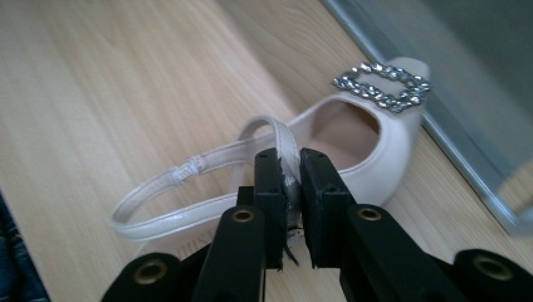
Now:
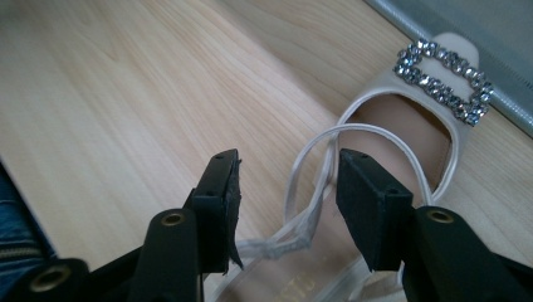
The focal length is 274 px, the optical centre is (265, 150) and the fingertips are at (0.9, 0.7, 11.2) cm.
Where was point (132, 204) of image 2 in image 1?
[109, 187]
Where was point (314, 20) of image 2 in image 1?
[308, 47]
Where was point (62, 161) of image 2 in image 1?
[39, 134]
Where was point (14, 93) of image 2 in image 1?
out of view
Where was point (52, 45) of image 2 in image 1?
[47, 17]
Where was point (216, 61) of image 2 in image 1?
[214, 66]
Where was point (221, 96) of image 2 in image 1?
[214, 99]
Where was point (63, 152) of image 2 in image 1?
[42, 125]
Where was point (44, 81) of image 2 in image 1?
[32, 49]
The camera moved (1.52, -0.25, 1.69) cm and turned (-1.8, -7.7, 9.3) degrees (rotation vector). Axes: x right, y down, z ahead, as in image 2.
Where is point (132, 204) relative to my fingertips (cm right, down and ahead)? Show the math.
Match in image 1: (109, 187)
Lens distortion: small
Corrected for the turn = (109, 187) rotated by (1.8, 7.7, -9.3) degrees = (162, 196)
Shift in x = 162 - 132 = 30 px
Pixels from centre = 162 - 265 = -103 px
Depth = (focal length · move right - pixels from centre · move ahead) / shift = (274 · 1.52 - (-103) · 1.69) / 30 = (416.48 - (-174.07)) / 30 = 590.55 / 30 = 19.7 cm
Right of the camera = (x - centre x) · depth / focal length = (132 - 265) · 19.7 / 274 = -9.6 cm
Down from the camera = (y - centre y) · depth / focal length = (204 - 150) · 19.7 / 274 = 3.9 cm
From the fingertips = (right, down, depth) - fingertips = (-9.6, 3.9, 19.7) - (0.9, 0.7, 11.2) = (-10.5, 3.2, 8.5) cm
Between the fingers? no
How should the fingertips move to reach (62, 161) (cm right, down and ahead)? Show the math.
Match in image 1: (39, 134)
Lens distortion: small
Corrected for the turn = (39, 134) rotated by (1.8, 7.7, -9.3) degrees = (95, 158)
Shift in x = 95 - 62 = 33 px
Pixels from centre = 95 - 265 = -170 px
Depth = (focal length · move right - pixels from centre · move ahead) / shift = (274 · 1.52 - (-170) · 1.69) / 33 = (416.48 - (-287.3)) / 33 = 703.78 / 33 = 21.3 cm
Right of the camera ≈ -16.0 cm
Down from the camera ≈ 0.9 cm
From the fingertips = (right, down, depth) - fingertips = (-16.0, 0.9, 21.3) - (0.9, 0.7, 11.2) = (-16.9, 0.2, 10.1) cm
Between the fingers? no
